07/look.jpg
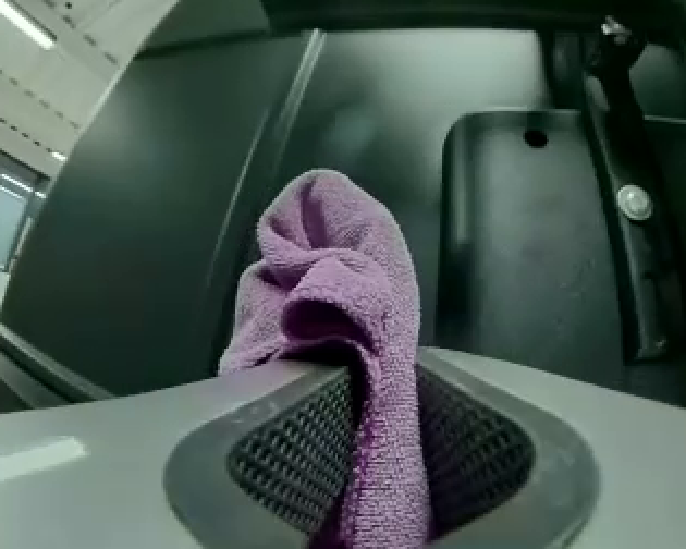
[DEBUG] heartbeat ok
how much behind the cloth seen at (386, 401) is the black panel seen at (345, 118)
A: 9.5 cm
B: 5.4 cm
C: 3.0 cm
A: 9.5 cm
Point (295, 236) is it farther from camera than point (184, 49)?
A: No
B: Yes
A: No
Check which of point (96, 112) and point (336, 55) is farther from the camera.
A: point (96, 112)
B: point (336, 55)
A: point (96, 112)
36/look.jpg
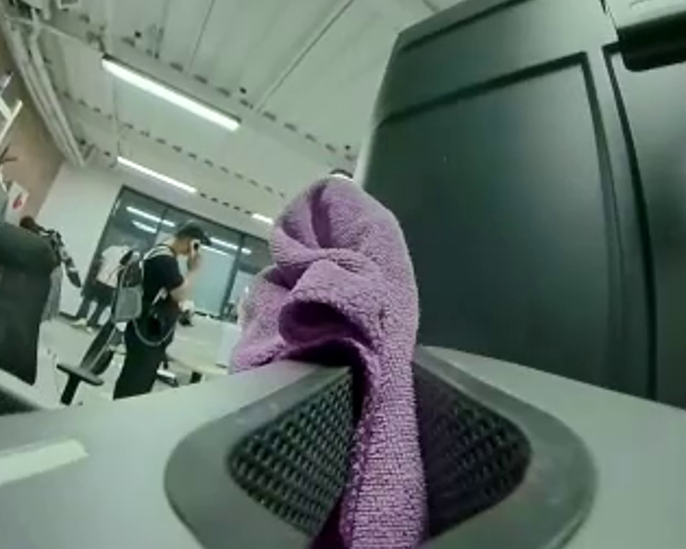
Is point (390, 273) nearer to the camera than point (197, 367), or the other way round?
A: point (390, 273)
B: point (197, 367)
A: point (390, 273)
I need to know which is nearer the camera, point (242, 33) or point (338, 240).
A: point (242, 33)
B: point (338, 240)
B: point (338, 240)
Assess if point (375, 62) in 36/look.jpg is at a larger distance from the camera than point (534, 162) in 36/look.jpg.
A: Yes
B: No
A: Yes
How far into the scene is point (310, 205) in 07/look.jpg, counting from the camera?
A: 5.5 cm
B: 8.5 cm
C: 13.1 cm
C: 13.1 cm
